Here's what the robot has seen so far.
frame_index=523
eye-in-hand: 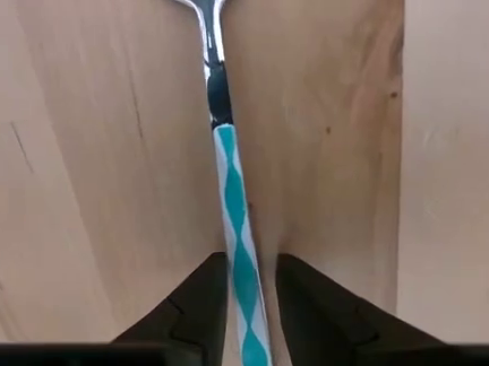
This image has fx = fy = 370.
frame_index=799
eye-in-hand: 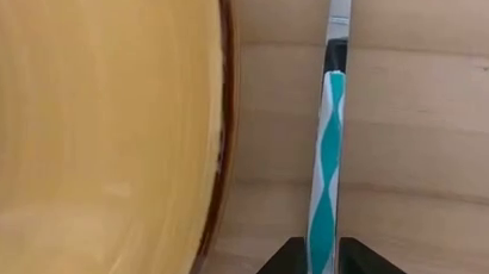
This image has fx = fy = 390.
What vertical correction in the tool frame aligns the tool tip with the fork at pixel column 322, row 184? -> Up: 1.7 cm.
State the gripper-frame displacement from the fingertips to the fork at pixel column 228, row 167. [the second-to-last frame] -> Left: 0.9 cm; up: 3.0 cm; back: 0.0 cm.
